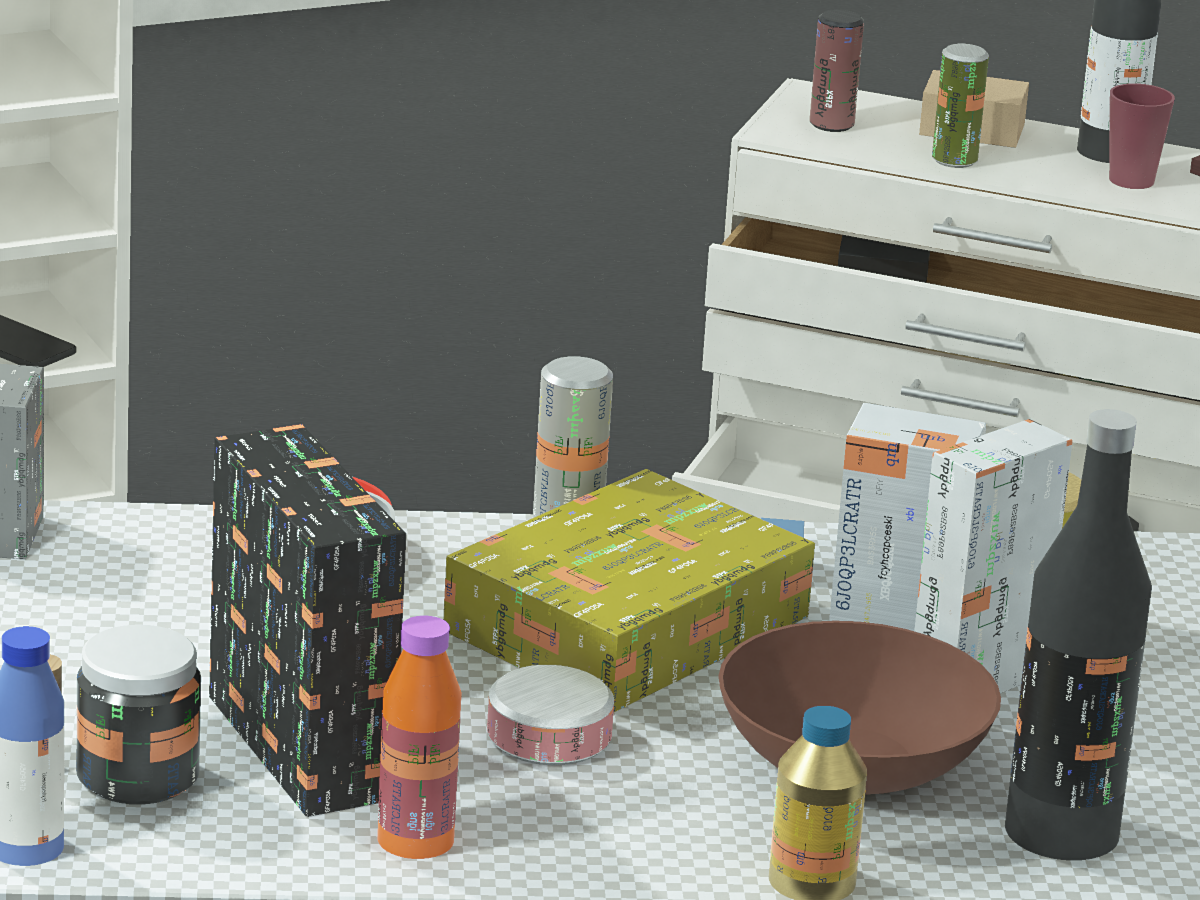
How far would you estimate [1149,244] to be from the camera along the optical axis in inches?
182.78

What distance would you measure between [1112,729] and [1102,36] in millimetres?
2161

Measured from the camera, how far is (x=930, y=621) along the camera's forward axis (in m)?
2.87

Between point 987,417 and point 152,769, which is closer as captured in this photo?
point 152,769

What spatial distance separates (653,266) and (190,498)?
94.7 centimetres

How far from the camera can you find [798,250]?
4.92m

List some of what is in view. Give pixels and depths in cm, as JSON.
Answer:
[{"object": "box", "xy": [303, 614], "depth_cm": 265.3}]

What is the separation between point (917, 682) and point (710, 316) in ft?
6.36

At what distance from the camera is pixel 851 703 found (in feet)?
9.39

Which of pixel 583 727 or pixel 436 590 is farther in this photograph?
pixel 436 590

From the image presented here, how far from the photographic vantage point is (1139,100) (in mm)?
4720

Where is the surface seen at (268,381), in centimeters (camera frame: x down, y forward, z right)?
(-8.5, 513.0, -41.0)

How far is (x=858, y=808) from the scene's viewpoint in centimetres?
262.9

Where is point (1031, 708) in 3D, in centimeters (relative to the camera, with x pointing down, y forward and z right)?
(16.7, 268.4, 27.9)

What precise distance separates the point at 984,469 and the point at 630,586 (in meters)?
0.27

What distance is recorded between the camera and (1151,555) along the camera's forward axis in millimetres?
3125

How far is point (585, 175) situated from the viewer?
19.085 feet
